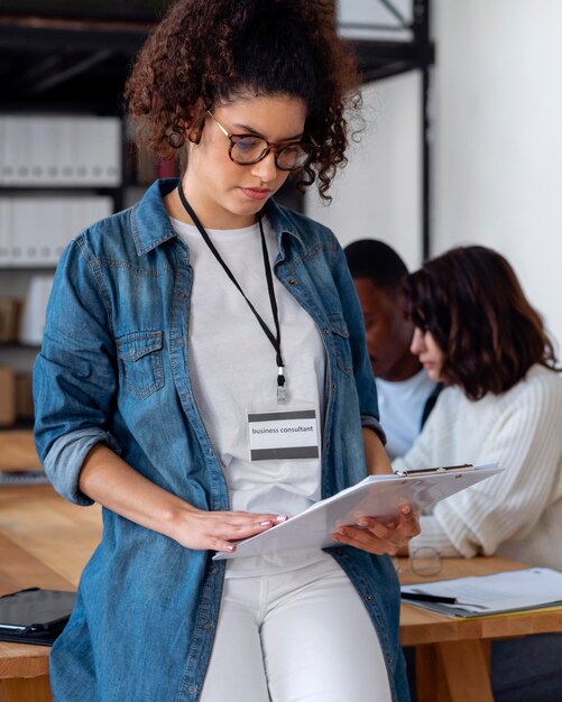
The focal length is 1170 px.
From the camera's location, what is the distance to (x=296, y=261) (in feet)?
5.43

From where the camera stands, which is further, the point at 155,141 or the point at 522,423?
the point at 522,423

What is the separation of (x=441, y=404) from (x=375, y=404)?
818 millimetres

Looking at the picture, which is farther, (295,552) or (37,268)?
(37,268)

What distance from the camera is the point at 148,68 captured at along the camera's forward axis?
1629 millimetres

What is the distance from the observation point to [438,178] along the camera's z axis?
229 inches

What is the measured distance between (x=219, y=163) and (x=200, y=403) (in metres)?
0.32

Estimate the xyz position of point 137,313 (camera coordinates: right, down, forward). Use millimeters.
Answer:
(-189, -50, 1535)

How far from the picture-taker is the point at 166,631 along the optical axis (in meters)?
1.48

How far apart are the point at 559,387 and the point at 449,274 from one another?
331 mm

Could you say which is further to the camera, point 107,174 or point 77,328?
point 107,174

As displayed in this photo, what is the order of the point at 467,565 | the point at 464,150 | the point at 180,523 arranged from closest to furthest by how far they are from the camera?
the point at 180,523
the point at 467,565
the point at 464,150

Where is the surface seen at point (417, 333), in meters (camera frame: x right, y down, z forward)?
(0.29, -0.04, 2.51)

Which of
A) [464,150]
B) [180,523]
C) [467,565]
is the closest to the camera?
[180,523]

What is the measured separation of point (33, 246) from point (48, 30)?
1481 mm

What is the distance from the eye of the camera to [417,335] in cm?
251

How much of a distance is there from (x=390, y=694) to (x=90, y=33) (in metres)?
3.95

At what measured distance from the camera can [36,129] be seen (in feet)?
19.6

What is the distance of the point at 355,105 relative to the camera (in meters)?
1.78

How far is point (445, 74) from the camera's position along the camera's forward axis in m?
5.71

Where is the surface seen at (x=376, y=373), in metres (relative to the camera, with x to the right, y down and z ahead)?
(0.25, 0.06, 3.02)

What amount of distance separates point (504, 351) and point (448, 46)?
144 inches

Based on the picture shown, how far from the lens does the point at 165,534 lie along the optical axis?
148 centimetres
